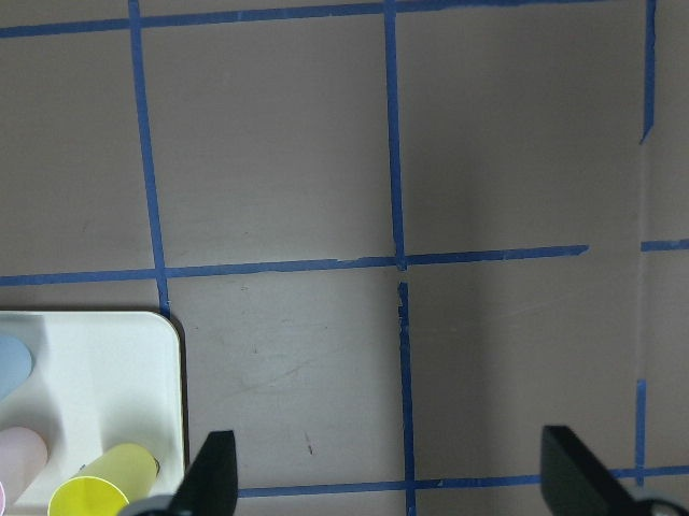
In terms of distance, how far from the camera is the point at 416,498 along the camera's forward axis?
52.7 cm

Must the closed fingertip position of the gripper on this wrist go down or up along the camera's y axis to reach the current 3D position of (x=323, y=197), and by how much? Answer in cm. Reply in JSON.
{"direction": "up", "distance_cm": 11.9}

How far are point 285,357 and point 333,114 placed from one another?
246 mm

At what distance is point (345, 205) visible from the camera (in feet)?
1.602

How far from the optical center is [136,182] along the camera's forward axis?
48.6 centimetres

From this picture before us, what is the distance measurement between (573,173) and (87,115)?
18.53 inches

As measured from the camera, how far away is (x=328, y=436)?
0.519 meters

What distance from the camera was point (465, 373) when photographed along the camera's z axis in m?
0.510

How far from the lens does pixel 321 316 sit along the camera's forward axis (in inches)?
19.79

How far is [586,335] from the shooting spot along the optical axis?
50.5 centimetres

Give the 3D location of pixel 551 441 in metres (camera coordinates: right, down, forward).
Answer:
(0.056, 0.050, 0.138)

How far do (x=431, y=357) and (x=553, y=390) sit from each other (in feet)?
0.431

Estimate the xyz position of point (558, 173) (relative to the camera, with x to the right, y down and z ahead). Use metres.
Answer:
(0.204, -0.084, 0.483)

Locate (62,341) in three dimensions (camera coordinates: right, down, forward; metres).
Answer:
(-0.288, 0.082, 0.504)

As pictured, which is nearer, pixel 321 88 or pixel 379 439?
pixel 321 88

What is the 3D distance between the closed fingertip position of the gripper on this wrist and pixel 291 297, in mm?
348

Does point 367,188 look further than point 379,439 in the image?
No

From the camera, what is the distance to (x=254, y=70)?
0.472m

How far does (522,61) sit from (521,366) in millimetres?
298

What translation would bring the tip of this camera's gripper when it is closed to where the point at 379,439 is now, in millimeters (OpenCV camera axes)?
(21, 129, 359)

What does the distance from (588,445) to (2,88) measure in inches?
26.91

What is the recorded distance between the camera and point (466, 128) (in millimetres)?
478

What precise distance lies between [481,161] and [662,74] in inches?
7.39

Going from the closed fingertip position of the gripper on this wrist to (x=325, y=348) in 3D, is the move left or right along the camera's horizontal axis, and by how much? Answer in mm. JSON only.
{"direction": "left", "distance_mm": 35}
